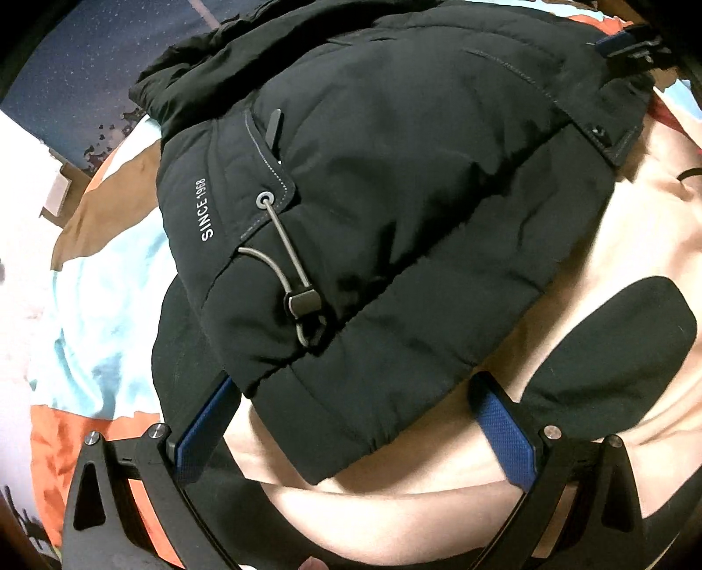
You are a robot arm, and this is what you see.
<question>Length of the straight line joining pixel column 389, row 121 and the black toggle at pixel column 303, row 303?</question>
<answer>70 mm</answer>
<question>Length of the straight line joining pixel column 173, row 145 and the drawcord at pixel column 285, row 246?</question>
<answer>206 mm</answer>
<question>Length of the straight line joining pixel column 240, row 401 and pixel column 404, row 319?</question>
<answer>78 mm</answer>
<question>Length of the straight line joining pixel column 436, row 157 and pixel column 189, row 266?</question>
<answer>106 mm</answer>
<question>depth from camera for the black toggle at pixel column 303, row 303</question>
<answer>80 mm</answer>
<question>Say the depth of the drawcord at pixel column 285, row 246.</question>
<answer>87 mm</answer>
